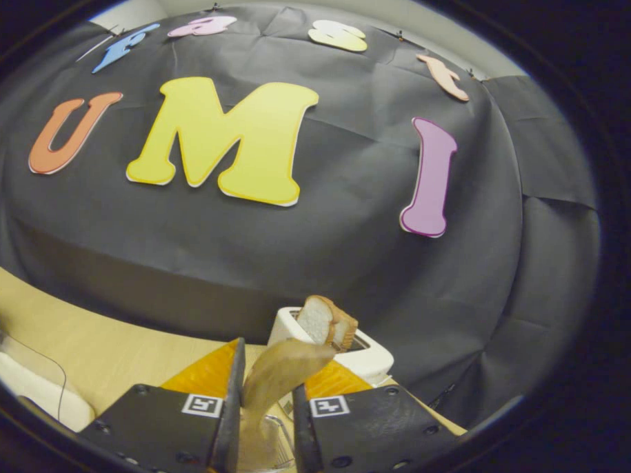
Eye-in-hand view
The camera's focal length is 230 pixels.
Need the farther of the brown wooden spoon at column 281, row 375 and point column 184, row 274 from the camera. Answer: point column 184, row 274
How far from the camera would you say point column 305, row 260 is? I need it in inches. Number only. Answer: 16.4
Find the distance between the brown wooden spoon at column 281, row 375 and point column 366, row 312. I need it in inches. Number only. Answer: 17.0
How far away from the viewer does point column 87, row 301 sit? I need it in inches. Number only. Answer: 11.3
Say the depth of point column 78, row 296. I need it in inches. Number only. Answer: 10.9
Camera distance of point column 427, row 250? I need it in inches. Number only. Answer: 19.7
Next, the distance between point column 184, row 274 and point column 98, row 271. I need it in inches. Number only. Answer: 8.2
